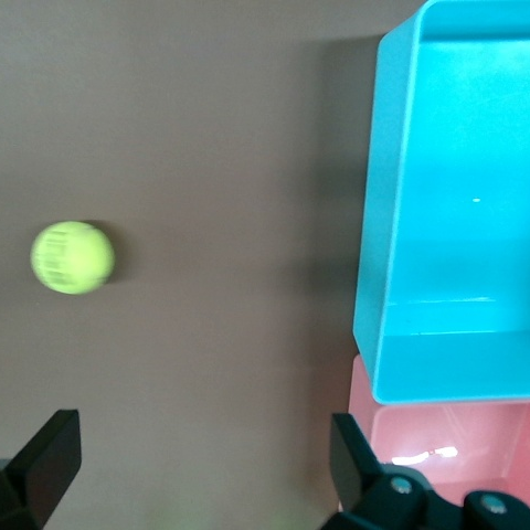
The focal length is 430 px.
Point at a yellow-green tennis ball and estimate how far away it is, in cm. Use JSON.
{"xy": [73, 260], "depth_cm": 38.1}
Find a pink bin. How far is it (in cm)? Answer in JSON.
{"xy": [522, 449], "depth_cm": 53.0}
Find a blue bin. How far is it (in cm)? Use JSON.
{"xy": [470, 311], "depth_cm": 46.8}
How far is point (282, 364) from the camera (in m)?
0.485
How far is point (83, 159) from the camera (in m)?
0.396
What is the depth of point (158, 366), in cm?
47.9
